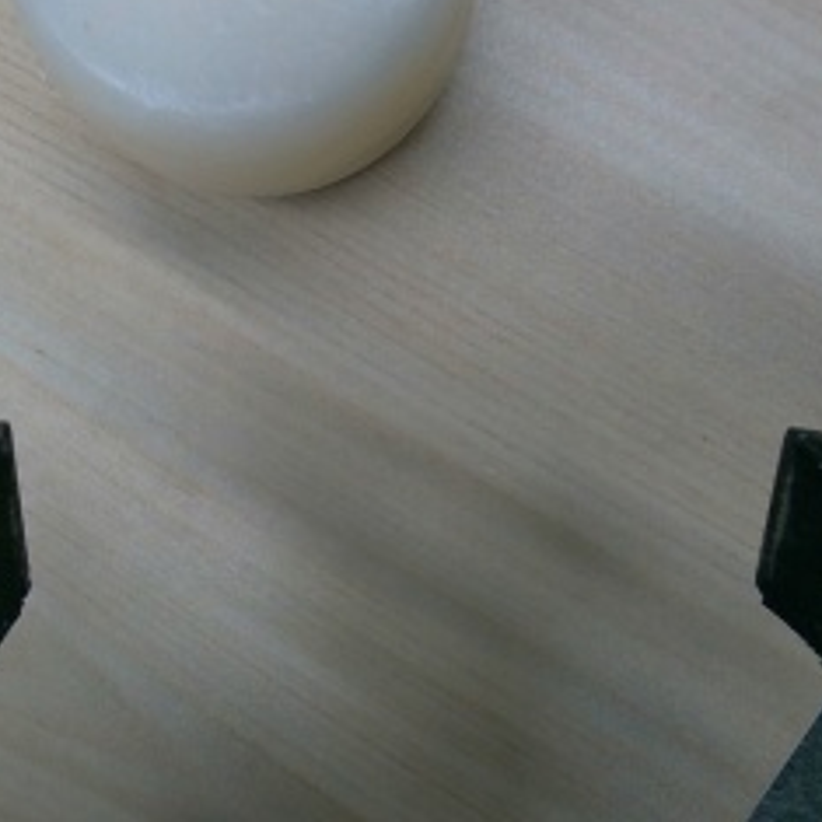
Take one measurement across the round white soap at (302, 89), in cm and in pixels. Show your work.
Real size ~ 5.0 cm
Edges: (68, 89), (438, 89)
Size in pixels = 438 - 68 = 370 px
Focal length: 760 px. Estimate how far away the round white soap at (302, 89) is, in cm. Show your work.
Distance from the camera = focal length * real size / size in pixels = 760 * 5.0 / 370 = 10.3 cm
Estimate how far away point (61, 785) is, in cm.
14.4
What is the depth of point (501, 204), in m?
0.127
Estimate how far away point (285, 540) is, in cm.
13.5
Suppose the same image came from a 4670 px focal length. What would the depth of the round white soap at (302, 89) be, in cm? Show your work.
Distance from the camera = focal length * real size / size in pixels = 4670 * 5.0 / 370 = 63.1 cm
